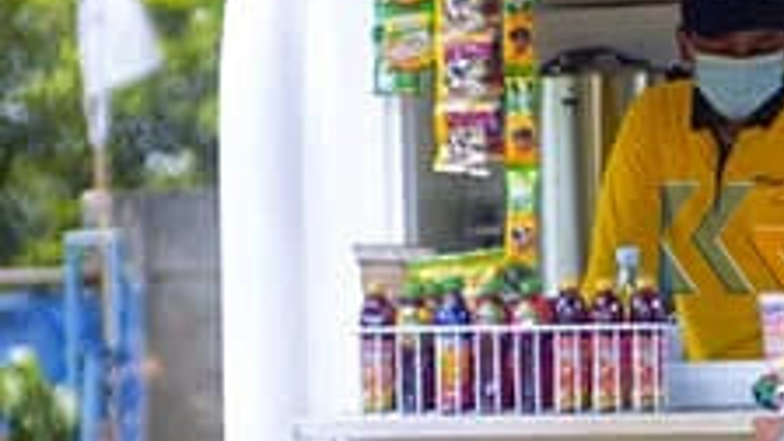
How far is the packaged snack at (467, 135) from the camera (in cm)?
1081.1
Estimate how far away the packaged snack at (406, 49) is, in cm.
1084.7
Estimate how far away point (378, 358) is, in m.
10.58
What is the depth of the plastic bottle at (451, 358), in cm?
1053.3
